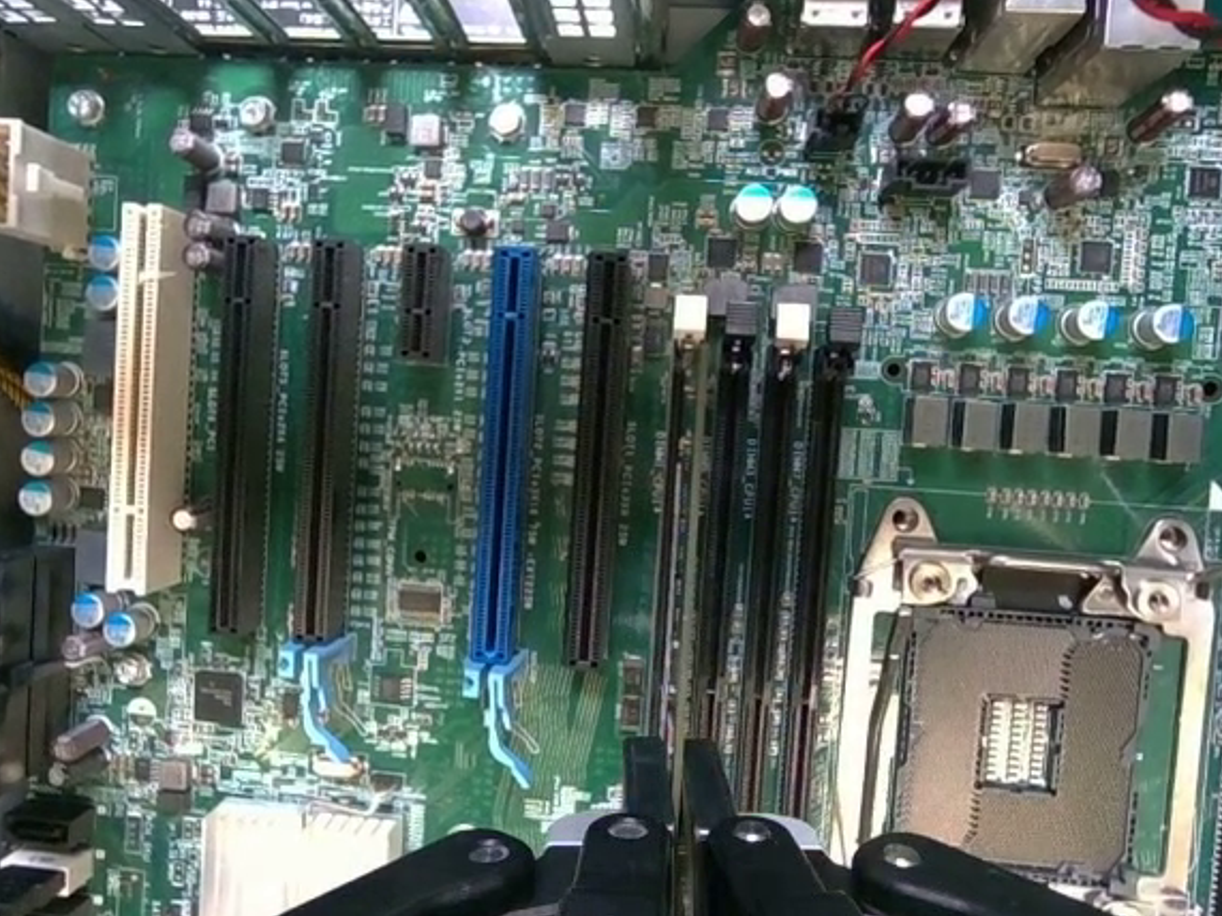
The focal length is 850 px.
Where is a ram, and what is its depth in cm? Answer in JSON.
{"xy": [685, 540], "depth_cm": 18.7}
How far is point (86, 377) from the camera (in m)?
0.20
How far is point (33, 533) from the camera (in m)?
0.20
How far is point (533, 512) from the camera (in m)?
0.19
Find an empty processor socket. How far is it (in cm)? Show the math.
Pixel: (1024, 728)
Edge pixels: (843, 686), (1203, 716)
Size in pixels = √((1203 - 843)² + (716 - 686)²) = 361 px
Actual size ≈ 7.7 cm
Distance from the camera = focal length · actual size / size in pixels = 850 · 7.7 / 361 = 18.1 cm
